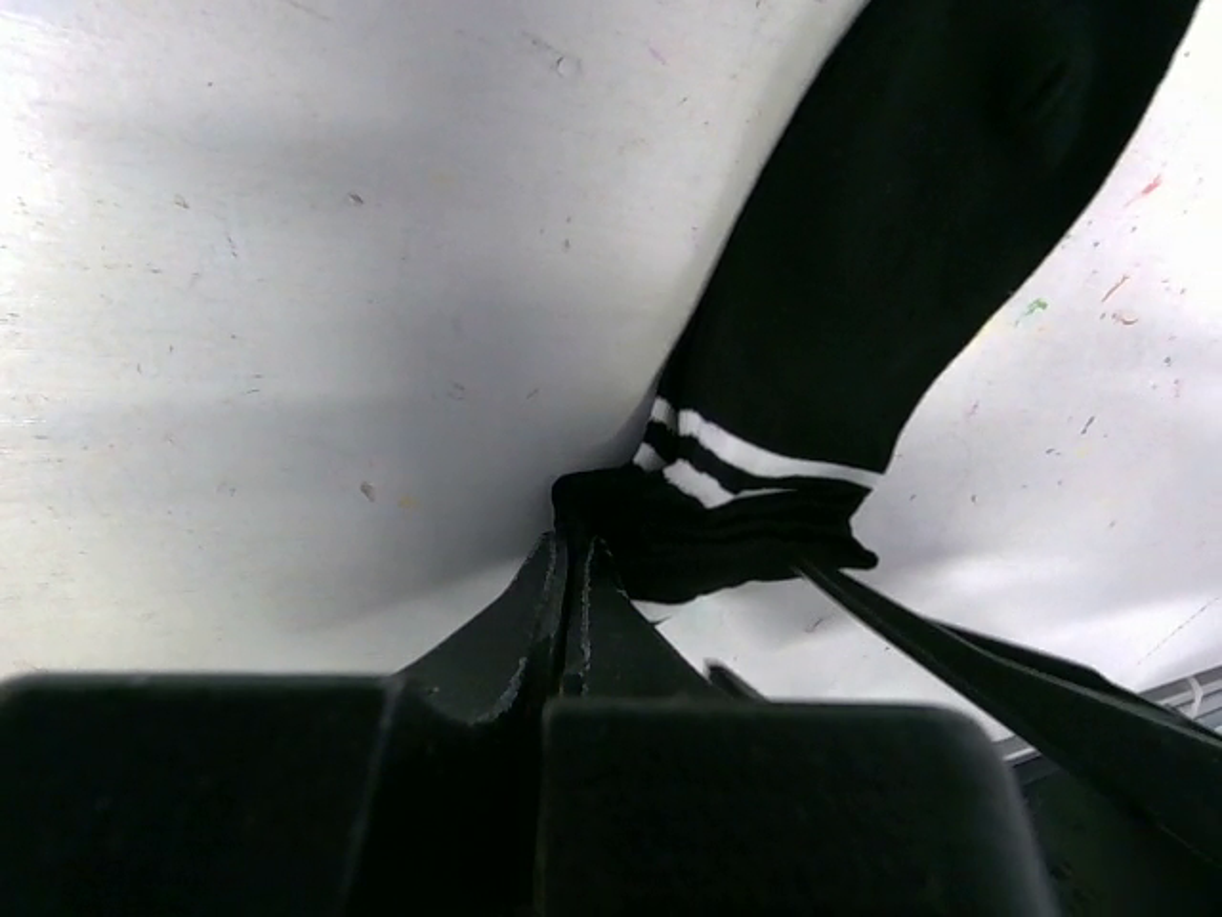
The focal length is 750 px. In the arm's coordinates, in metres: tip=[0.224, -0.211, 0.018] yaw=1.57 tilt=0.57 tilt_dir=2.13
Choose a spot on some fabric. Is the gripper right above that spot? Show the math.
Fabric: pixel (957, 132)
Going straight down, the gripper lands at: (556, 522)
Gap right in the picture ≈ 0.089 m
Gap up in the picture ≈ 0.071 m
Picture right, in the arm's axes = (cos(yaw), sin(yaw)) = (cos(1.57), sin(1.57)) = (0.001, 1.000)
Picture up, in the arm's axes = (-sin(yaw), cos(yaw)) = (-1.000, 0.001)
Move = gap right × picture right + gap up × picture up = 0.089 × (0.001, 1.000) + 0.071 × (-1.000, 0.001) = (-0.071, 0.089) m
Goal = tip + move = (0.224, -0.211) + (-0.071, 0.089) = (0.153, -0.122) m
Distance to move = √((-0.071)² + 0.089²) = 0.114 m
Lined up (within 0.02 m)? 0.114 ≥ 0.02, so no
